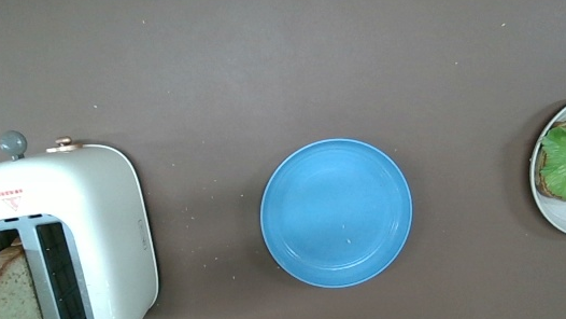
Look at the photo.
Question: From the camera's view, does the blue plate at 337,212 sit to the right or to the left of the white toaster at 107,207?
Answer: right

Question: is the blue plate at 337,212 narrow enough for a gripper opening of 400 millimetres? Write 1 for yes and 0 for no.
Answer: 1

